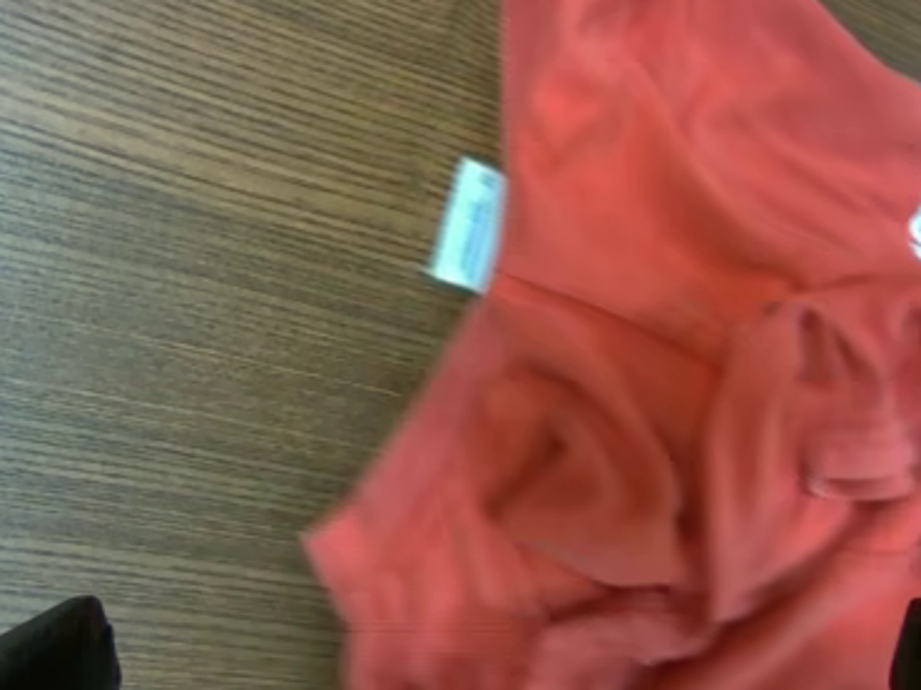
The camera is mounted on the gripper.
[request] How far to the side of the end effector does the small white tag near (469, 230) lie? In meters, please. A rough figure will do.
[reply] Approximately 0.01 meters left.
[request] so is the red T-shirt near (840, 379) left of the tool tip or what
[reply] no
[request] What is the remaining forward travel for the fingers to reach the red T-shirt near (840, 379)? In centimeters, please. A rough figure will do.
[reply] 14 centimeters ahead.
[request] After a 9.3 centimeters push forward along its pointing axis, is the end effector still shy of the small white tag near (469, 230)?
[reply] yes
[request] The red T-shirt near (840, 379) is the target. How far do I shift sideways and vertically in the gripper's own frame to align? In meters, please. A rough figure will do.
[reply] Move the gripper 0.10 meters right and 0.04 meters down.
